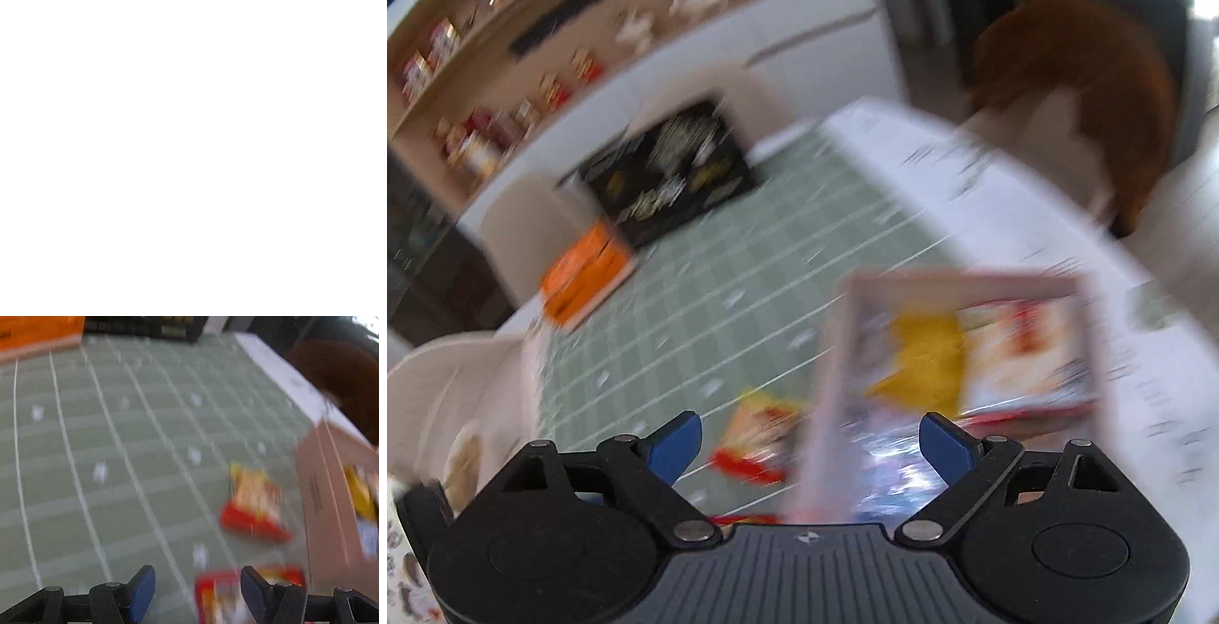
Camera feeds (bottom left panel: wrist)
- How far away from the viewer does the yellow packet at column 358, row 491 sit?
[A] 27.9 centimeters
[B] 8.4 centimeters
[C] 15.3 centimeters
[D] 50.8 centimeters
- A
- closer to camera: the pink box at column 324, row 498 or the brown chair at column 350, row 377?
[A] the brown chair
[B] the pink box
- B
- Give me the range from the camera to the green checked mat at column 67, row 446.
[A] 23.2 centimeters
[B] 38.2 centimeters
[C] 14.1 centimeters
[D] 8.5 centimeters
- A
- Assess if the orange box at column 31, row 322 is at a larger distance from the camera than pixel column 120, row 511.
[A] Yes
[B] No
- A
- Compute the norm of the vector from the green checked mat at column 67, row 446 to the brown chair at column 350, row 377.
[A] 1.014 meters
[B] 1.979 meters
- A
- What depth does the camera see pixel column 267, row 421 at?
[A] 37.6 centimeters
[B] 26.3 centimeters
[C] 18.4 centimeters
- A
